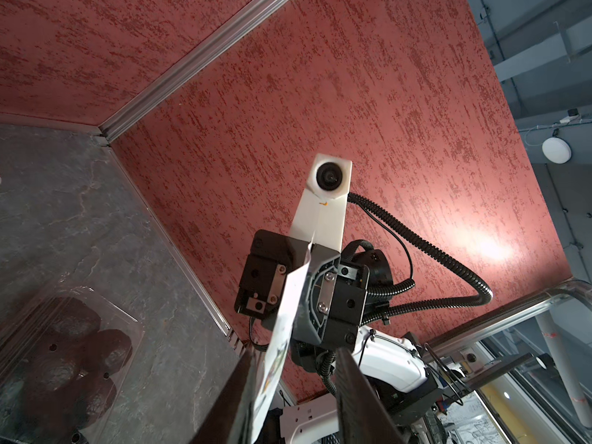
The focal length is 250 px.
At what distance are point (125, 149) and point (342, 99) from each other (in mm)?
626

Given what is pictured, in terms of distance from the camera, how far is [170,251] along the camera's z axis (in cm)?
68.3

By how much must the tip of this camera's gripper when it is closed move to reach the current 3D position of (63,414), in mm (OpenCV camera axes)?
(-249, 143, 172)

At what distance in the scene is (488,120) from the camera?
2.091ft

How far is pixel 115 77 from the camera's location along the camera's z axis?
549 millimetres

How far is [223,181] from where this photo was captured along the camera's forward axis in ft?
2.36

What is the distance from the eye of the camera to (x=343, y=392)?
0.265 feet

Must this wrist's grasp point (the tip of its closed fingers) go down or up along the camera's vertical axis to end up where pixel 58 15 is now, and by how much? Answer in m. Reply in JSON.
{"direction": "up", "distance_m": 0.335}

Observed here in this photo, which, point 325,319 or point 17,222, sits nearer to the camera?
point 325,319

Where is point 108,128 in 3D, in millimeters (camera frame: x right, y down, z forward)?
(-515, -241, 682)

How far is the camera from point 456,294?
750 mm

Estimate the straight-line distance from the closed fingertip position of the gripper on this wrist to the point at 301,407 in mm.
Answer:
494

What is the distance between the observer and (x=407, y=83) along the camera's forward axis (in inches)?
24.84

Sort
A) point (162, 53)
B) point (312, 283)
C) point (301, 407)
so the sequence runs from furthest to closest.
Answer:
point (162, 53) > point (301, 407) > point (312, 283)

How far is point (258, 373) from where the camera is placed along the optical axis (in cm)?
9.5

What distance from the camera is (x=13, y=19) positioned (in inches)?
13.29

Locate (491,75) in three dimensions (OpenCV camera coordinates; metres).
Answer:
(0.484, -0.340, 0.613)

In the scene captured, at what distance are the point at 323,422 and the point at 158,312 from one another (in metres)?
0.39

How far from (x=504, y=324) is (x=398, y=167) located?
53.8cm

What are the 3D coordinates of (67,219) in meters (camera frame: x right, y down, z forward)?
(-0.422, -0.004, 0.459)

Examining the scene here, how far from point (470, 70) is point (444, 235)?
1.310 ft

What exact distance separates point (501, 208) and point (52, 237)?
1015mm

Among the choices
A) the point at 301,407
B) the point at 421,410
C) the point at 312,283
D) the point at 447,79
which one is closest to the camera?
the point at 312,283

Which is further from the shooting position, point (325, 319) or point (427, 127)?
point (427, 127)

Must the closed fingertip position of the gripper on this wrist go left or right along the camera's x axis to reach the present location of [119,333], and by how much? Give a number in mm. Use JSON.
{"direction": "left", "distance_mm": 256}

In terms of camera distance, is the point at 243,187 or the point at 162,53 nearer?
the point at 162,53
